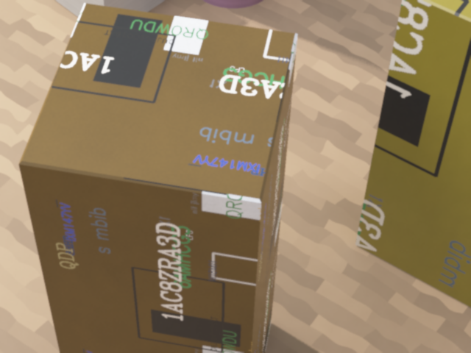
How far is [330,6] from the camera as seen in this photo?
643 millimetres

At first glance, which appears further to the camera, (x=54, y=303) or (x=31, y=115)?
(x=31, y=115)

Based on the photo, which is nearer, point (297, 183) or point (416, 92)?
point (416, 92)

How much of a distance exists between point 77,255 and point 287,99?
8.8 centimetres

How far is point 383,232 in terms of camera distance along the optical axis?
20.12 inches

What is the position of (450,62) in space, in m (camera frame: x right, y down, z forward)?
(0.084, -0.045, 0.412)

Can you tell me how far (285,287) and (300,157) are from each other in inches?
3.27

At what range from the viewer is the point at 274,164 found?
1.131 feet

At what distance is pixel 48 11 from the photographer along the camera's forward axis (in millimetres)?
635

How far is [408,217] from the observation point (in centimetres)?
49.2

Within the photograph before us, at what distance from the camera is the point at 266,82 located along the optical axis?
1.118ft

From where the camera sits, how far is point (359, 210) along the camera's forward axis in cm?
54.6

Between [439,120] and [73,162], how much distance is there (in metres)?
0.179

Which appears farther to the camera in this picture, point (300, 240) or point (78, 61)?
point (300, 240)

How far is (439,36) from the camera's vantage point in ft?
1.332

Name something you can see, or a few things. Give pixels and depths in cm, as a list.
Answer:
- box [161,183]: 31.4 cm

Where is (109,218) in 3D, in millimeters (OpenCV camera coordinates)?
(-40, 13, 332)

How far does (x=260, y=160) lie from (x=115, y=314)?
0.307ft
